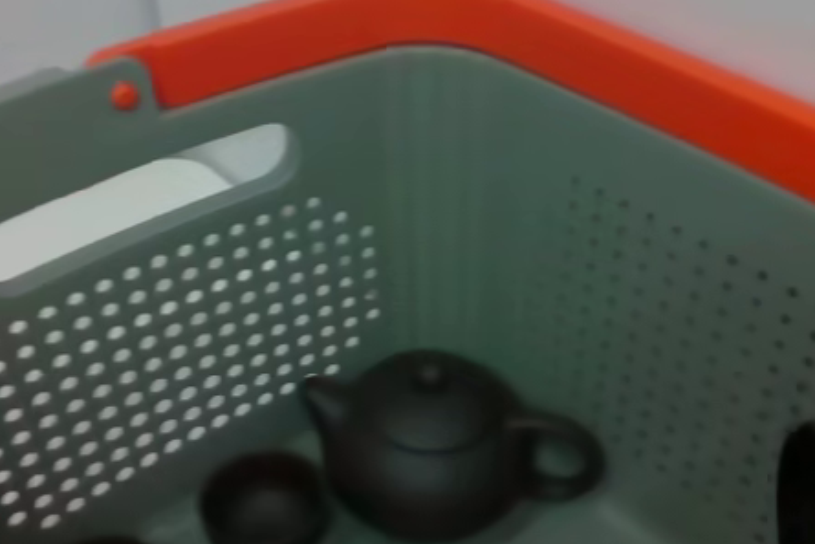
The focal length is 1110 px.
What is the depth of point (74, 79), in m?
0.336
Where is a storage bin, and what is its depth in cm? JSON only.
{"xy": [698, 264], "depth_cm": 35.4}
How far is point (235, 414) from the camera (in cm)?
43.7
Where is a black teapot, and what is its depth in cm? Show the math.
Pixel: (429, 446)
Edges: (428, 350), (484, 526)
Span in the image = sqrt((484 - 428)^2 + (526 - 350)^2) = 185 px
Actual span: about 7.1 cm
Depth = focal length * actual span / span in the image = 1110 * 7.1 / 185 = 42.6 cm
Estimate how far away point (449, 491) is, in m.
0.407
